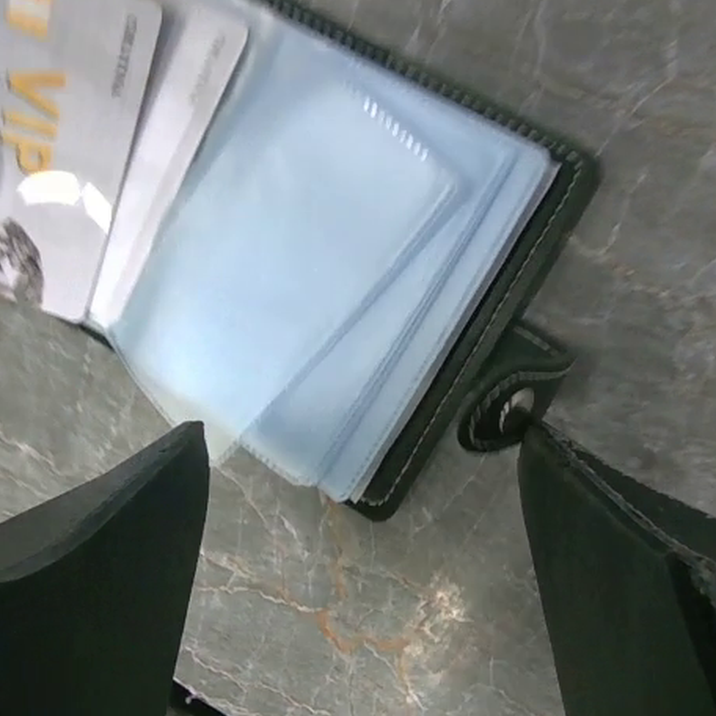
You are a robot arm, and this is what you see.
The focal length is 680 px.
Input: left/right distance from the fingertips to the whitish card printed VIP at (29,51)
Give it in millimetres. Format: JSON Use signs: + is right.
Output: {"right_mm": -78}
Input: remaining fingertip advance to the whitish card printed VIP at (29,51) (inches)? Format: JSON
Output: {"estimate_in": 3}
